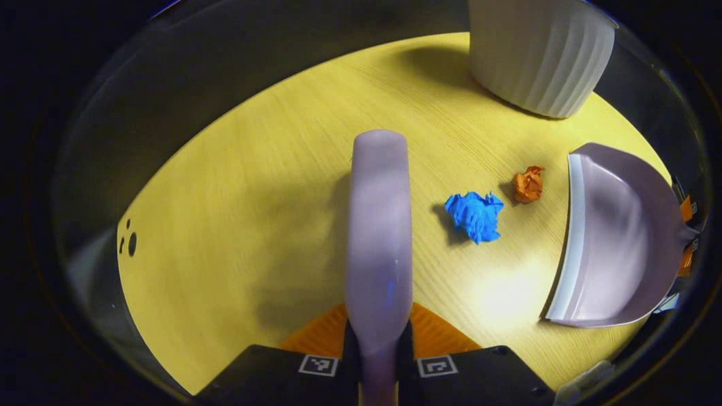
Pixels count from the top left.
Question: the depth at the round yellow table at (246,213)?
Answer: 0.186 metres

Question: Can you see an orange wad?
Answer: yes

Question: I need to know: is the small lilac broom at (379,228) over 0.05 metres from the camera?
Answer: yes

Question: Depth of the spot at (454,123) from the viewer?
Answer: 0.194 metres

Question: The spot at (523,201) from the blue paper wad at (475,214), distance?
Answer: 0.059 metres

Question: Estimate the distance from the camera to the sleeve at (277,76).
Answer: not in this picture

